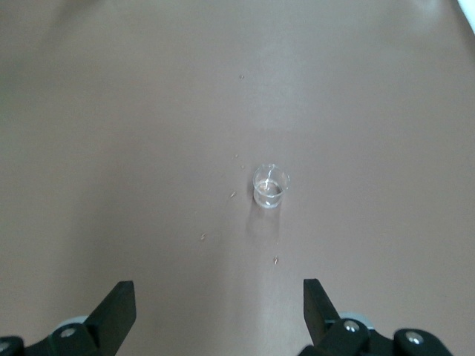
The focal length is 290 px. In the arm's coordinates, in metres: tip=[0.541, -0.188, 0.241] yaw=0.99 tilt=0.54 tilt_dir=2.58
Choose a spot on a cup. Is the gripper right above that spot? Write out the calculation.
Cup: pixel (271, 186)
Where the gripper would land: (232, 297)
Error right in the image ~ 0.063 m
Error up in the image ~ 0.163 m
Image right, in the arm's axes = (cos(yaw), sin(yaw)) = (cos(0.99), sin(0.99)) = (0.549, 0.836)
Image up, in the arm's axes = (-sin(yaw), cos(yaw)) = (-0.836, 0.549)
Move = error right * image right + error up * image up = 0.063 * (0.549, 0.836) + 0.163 * (-0.836, 0.549) = (-0.102, 0.142) m
New position = tip + move = (0.541, -0.188) + (-0.102, 0.142) = (0.439, -0.046) m
Length of the move = sqrt((-0.102)**2 + 0.142**2) = 0.175 m
Lined up (within 0.02 m)? 0.175 >= 0.02, so no
